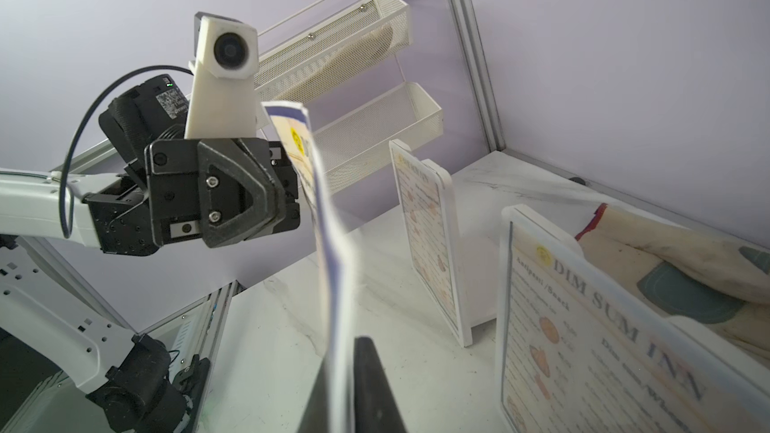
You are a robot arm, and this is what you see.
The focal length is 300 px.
Which way is the menu at (611, 388) from the gripper, left or right?
Options: left | right

right

What's the sideways correction so the jaws line up with the oven mitt at (677, 293)?
Options: left: 33.9 cm | right: 33.9 cm

right: 33.9 cm

Compute the depth of the menu at (611, 388) in camera coordinates.
Options: 39.8 cm | 15.7 cm | 25.0 cm | 9.8 cm

15.7 cm

How far up or down in the gripper frame must the TCP shift to be aligned with the menu at (611, 388)?
Options: up: 7.1 cm | down: 7.1 cm

down: 7.1 cm

